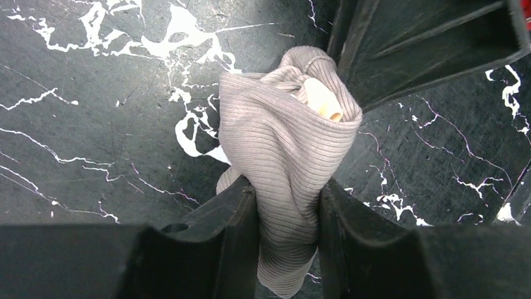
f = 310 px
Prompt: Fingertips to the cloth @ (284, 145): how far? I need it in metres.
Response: 0.037 metres

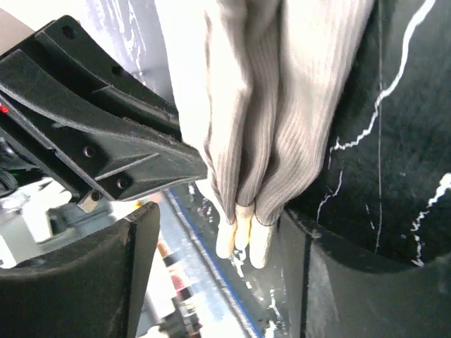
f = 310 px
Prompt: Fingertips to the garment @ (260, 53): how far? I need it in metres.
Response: 0.077 metres

